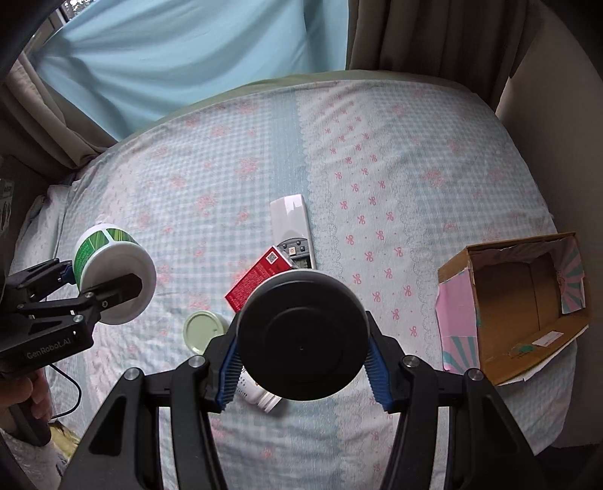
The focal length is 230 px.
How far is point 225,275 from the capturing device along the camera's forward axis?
0.361 meters

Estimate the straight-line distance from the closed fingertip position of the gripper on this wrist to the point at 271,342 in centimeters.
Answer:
5.2

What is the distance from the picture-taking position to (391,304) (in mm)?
315

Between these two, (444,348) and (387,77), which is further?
(387,77)

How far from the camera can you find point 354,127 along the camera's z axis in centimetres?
42.0

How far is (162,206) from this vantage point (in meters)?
0.426

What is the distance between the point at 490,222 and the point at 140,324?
27.09 inches

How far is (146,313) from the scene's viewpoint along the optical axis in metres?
0.358

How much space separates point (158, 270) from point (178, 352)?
15.9cm

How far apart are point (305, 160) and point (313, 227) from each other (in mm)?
142

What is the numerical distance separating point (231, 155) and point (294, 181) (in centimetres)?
16.1

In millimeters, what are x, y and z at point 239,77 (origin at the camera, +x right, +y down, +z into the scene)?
(-240, -695, 667)

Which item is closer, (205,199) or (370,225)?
(370,225)

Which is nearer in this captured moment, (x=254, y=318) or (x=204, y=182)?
(x=254, y=318)

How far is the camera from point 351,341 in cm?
8.0

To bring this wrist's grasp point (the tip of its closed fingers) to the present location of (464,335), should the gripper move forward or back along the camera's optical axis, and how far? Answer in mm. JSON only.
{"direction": "forward", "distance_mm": 94}

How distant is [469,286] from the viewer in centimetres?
21.4

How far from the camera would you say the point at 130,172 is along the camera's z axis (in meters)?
0.488

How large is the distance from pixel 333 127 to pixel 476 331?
17.51 inches

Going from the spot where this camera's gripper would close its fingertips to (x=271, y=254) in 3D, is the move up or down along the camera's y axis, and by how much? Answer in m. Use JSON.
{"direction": "up", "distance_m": 0.040}

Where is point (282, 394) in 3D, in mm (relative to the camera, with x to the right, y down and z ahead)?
(-8, 54, 80)

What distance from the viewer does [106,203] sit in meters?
0.473

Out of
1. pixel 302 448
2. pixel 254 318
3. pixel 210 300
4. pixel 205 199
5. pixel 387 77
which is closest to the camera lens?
pixel 254 318

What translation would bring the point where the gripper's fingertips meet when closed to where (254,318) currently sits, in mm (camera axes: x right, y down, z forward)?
(-18, -15, -49)

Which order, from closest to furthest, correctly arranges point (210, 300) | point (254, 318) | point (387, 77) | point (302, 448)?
1. point (254, 318)
2. point (302, 448)
3. point (210, 300)
4. point (387, 77)

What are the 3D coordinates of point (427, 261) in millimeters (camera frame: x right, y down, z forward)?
(196, 6, 323)
